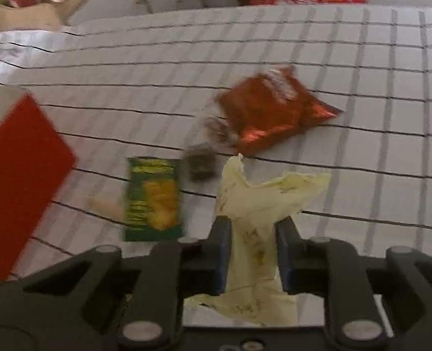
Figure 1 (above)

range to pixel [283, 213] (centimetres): 14.0
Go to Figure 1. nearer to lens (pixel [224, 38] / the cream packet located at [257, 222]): cream packet located at [257, 222]
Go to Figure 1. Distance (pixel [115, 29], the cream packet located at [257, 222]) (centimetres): 58.3
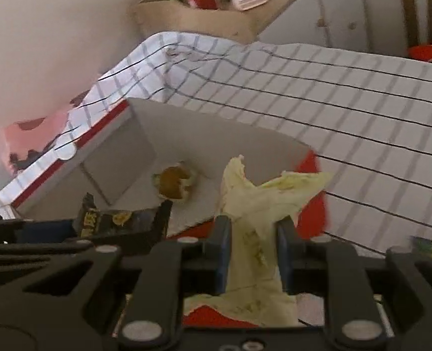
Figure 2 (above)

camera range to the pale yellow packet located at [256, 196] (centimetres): 14.5
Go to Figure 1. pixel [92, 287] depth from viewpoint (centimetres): 7.4
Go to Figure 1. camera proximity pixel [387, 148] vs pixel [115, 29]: pixel [387, 148]
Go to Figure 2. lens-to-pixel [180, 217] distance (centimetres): 44.5
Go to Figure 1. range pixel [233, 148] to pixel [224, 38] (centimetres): 21.1
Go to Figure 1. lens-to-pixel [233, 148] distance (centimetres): 35.1
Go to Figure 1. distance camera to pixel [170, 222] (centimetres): 31.2
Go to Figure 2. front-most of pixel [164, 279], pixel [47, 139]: pixel [164, 279]
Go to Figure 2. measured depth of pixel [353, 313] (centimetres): 6.3
